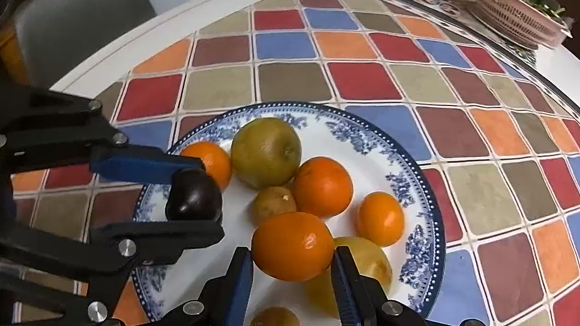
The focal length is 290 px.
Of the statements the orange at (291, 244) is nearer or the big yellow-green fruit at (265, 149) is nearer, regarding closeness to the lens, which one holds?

the orange is nearer

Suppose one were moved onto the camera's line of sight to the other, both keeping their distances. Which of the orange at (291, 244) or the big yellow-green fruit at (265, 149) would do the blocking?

the orange

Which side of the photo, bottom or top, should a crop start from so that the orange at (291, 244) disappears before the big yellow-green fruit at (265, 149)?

bottom

